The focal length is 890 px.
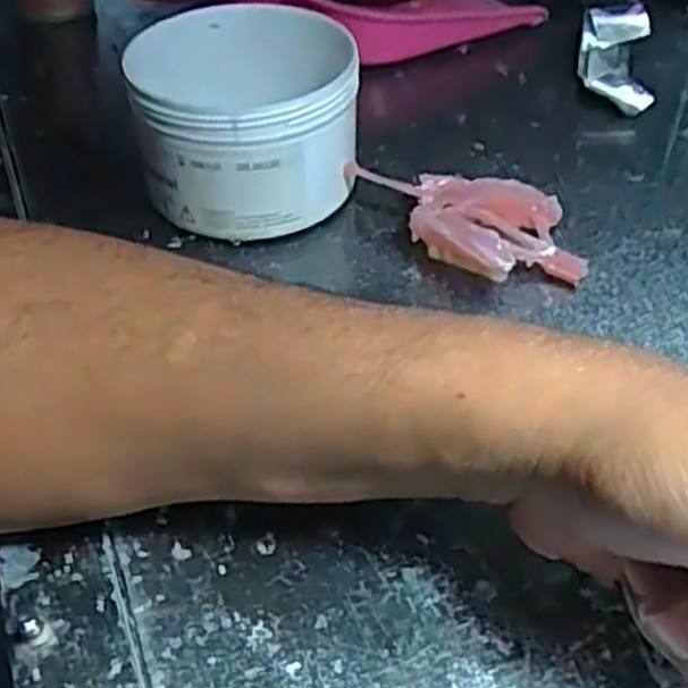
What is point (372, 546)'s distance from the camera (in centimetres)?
25.7

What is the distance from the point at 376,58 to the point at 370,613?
31.5cm

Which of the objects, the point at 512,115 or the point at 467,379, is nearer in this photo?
the point at 467,379

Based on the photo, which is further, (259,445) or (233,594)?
(233,594)

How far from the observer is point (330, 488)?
0.232 m

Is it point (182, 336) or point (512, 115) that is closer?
point (182, 336)

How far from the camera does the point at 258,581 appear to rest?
0.249 meters

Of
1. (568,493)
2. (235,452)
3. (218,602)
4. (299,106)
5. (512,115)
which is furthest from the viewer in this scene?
(512,115)

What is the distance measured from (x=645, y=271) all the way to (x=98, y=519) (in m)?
0.224

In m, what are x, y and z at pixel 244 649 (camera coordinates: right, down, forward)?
(-0.026, 0.081, 0.233)

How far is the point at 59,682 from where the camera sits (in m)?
0.229

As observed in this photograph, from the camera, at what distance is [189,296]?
22.7 centimetres

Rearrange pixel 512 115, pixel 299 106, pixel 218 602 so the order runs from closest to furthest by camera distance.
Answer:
pixel 218 602, pixel 299 106, pixel 512 115

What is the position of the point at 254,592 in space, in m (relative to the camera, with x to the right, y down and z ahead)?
(-0.025, 0.069, 0.246)

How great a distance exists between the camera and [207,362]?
0.713ft

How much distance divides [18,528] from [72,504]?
0.075 ft

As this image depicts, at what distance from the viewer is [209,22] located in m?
0.385

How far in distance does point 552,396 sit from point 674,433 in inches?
1.10

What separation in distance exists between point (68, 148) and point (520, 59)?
0.778ft

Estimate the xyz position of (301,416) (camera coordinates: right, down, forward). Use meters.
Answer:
(-0.010, 0.017, 0.212)

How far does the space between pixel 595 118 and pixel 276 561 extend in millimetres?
288

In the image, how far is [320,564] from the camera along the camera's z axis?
9.95 inches

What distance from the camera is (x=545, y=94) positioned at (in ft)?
1.475
